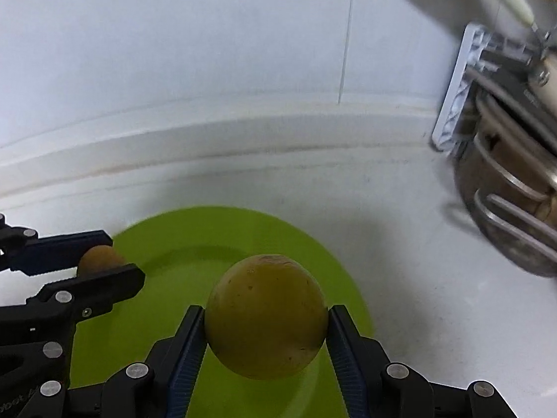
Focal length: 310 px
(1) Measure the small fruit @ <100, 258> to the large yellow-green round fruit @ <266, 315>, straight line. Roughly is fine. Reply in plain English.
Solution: approx 100 mm
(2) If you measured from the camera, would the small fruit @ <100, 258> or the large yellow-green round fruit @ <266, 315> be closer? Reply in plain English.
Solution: The large yellow-green round fruit is in front.
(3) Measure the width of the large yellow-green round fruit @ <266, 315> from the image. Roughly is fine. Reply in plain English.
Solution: Somewhere near 45 mm.
